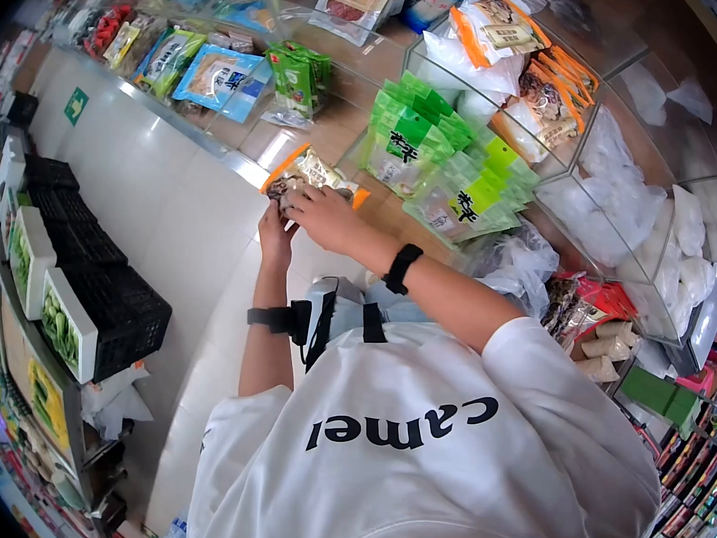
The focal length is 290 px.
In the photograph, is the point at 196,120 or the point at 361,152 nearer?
the point at 361,152

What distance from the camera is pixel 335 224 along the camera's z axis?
37.4cm

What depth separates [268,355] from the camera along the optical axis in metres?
0.364

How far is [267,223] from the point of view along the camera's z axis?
1.404 ft

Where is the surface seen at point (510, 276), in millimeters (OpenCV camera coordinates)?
(299, 15, 511)

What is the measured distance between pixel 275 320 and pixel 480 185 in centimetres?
36.8

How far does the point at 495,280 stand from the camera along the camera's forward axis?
1.655 ft

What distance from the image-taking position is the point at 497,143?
0.391 metres

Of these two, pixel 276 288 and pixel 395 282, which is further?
pixel 276 288

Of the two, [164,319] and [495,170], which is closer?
[495,170]

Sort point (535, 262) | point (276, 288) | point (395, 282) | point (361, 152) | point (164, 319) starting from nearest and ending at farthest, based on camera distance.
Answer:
1. point (395, 282)
2. point (276, 288)
3. point (535, 262)
4. point (361, 152)
5. point (164, 319)

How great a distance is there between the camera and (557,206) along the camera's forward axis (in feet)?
1.435

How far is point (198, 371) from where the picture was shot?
1.432 metres

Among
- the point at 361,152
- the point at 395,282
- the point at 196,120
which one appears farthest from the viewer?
the point at 196,120

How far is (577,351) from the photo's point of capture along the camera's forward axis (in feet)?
2.095

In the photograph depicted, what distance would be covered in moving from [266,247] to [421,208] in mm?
352

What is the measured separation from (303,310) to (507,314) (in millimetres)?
292

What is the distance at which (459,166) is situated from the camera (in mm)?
411

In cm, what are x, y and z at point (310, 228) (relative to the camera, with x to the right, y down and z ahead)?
(-6.8, -5.6, 39.8)

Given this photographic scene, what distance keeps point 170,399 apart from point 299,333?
1.722 m

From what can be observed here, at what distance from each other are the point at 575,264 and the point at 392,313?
0.484 meters

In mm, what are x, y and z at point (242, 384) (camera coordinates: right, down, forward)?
(-161, 159, 352)

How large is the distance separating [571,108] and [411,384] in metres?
0.491
